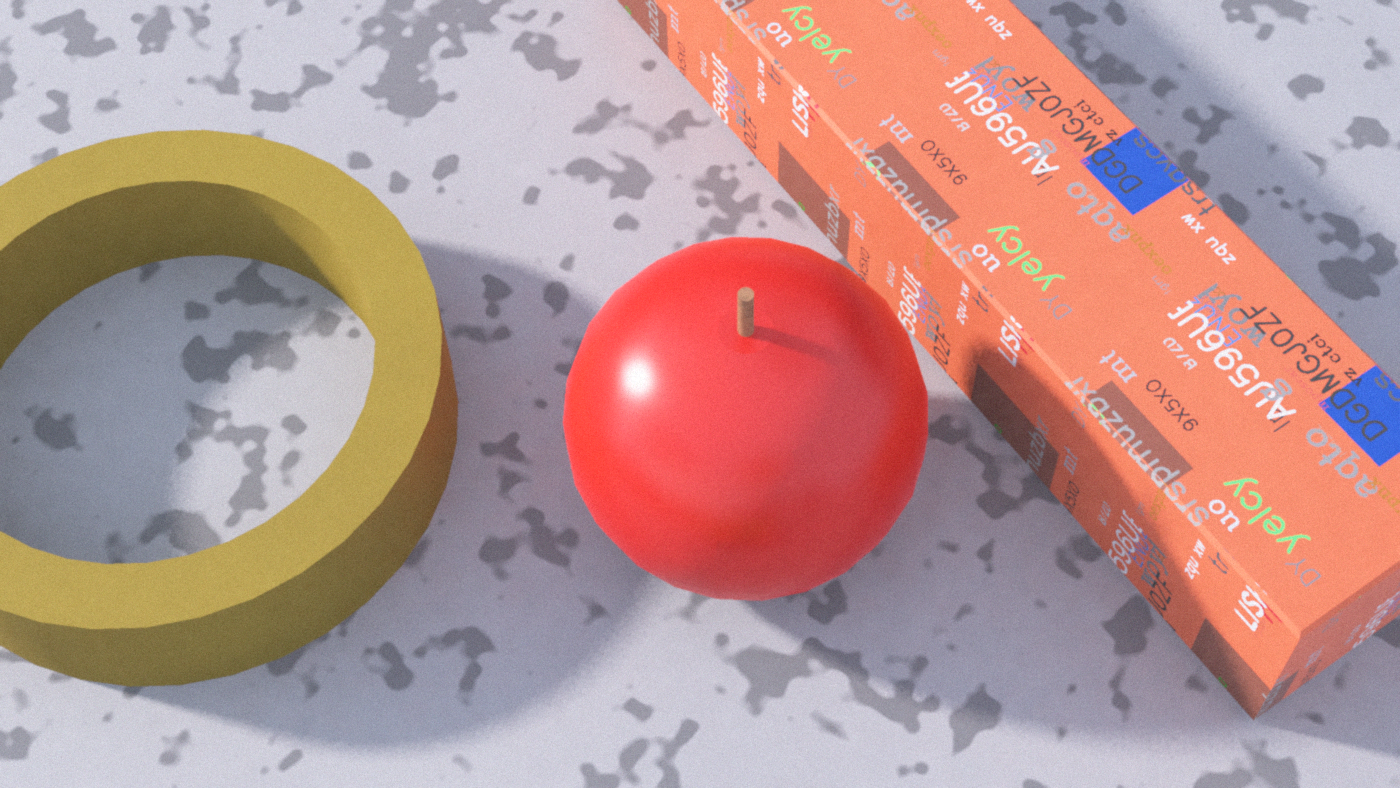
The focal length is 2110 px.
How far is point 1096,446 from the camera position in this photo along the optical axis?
1.130 ft

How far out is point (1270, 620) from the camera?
32.4cm

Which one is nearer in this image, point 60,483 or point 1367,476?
point 1367,476

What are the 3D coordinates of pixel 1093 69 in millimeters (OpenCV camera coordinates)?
(78, -64, 417)

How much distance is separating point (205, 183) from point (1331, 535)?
203 millimetres

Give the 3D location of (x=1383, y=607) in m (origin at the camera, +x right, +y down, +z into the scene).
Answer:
(0.111, 0.035, 0.342)

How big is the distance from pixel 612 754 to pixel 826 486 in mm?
62

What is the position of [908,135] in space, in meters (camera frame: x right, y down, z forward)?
(0.036, -0.045, 0.367)

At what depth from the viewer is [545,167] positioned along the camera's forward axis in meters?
0.41

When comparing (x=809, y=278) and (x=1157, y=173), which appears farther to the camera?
(x=1157, y=173)

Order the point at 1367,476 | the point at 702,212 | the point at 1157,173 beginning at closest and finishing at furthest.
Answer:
the point at 1367,476 < the point at 1157,173 < the point at 702,212

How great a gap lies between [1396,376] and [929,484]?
88 millimetres

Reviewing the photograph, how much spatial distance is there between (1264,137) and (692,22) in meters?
0.11

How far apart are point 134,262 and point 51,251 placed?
18 millimetres

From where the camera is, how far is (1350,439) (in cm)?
33.5

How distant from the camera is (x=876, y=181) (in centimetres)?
36.4

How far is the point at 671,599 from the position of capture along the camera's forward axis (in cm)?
36.2

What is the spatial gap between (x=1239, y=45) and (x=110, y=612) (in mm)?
242

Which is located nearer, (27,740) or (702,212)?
(27,740)

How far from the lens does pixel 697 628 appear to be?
359 millimetres

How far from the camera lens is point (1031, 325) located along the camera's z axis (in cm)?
34.7

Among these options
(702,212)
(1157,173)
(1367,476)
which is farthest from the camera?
(702,212)

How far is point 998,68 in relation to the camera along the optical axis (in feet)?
1.23
